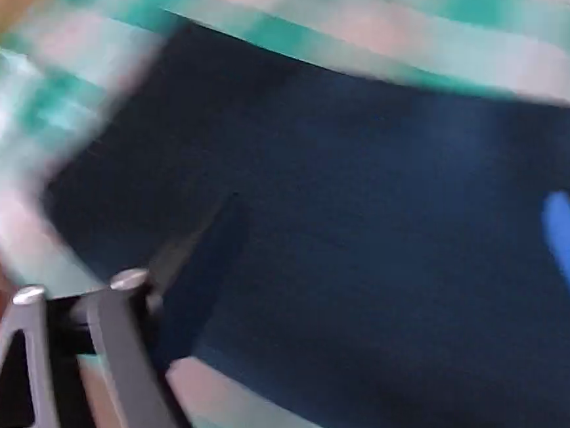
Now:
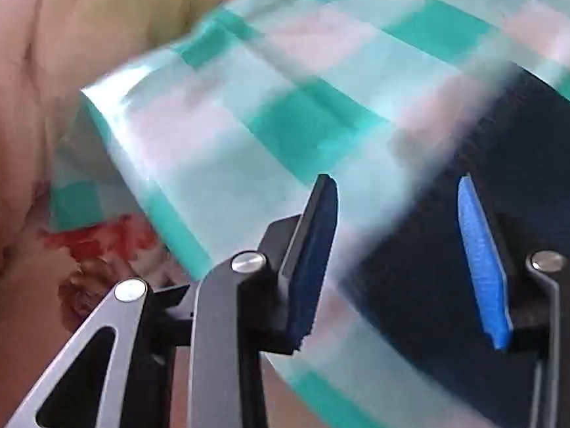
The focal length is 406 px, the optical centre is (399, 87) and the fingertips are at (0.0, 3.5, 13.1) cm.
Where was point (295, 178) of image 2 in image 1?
[34, 146]
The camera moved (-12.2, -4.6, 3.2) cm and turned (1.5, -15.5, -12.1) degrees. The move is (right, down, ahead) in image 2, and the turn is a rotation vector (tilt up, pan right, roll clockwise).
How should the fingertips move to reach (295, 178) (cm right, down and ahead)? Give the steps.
Same point in image 1: (34, 146)
Lens distortion: too large to triangulate
Depth by eye ~ 18.8 cm
Right of the camera ~ -5.0 cm
Down from the camera ~ 4.4 cm
Offset = (right, down, depth) - fingertips = (-5.0, 4.4, 18.8) - (0.0, 3.5, 13.1) = (-5.0, 0.9, 5.7) cm
Between the fingers? no
